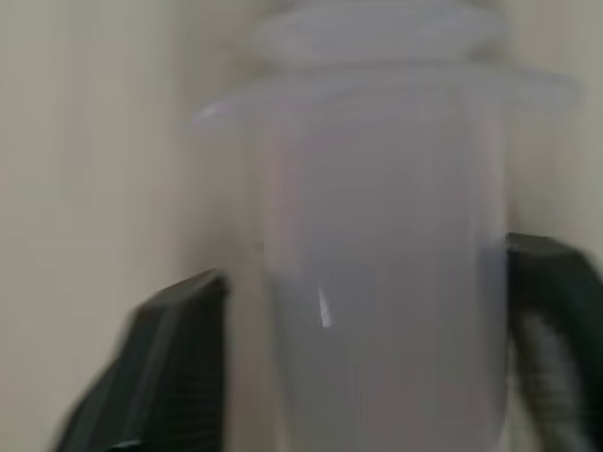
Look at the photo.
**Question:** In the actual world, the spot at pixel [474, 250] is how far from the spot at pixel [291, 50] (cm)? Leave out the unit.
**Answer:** 3.9

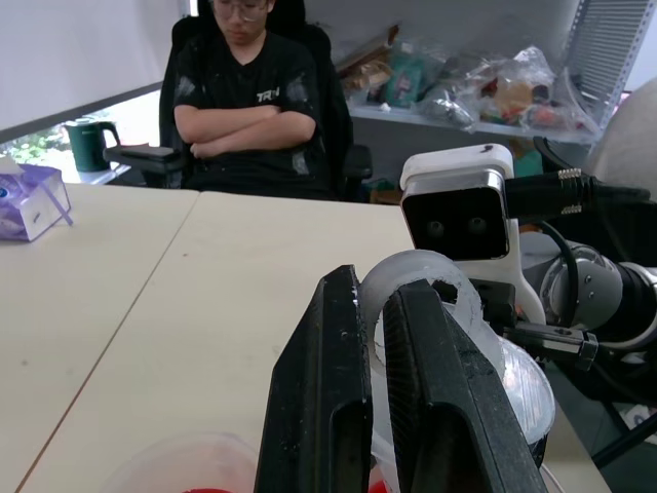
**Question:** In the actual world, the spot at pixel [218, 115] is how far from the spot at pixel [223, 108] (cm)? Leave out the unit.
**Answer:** 3.7

